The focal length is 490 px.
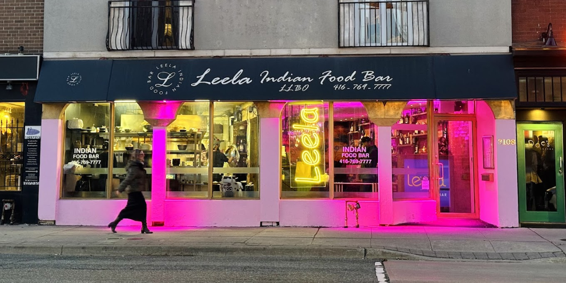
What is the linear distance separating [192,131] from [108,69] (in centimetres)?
241

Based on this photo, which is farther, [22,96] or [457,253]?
[22,96]

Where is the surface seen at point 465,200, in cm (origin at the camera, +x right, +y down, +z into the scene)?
(453, 147, 1205)

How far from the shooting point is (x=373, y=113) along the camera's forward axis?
437 inches

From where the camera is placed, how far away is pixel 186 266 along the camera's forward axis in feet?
24.7

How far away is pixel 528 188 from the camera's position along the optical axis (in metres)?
10.9

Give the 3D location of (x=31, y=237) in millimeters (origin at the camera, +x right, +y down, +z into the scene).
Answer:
(-5102, 1940, 9859)

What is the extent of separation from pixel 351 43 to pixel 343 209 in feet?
12.5

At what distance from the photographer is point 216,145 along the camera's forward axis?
38.3 feet

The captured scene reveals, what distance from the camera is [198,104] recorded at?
11820 mm

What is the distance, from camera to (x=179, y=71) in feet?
36.8

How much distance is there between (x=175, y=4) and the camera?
11.6 meters

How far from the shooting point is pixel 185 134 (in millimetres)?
11852

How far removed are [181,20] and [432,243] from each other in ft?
24.5

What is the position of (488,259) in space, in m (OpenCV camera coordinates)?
(3.47, 1.99, 8.19)

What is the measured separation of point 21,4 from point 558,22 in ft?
41.5

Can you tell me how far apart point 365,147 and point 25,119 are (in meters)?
8.19

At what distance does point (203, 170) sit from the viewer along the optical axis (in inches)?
456

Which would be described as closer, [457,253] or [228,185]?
[457,253]

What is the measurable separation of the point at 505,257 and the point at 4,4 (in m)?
12.5

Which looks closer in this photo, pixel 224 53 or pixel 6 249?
pixel 6 249
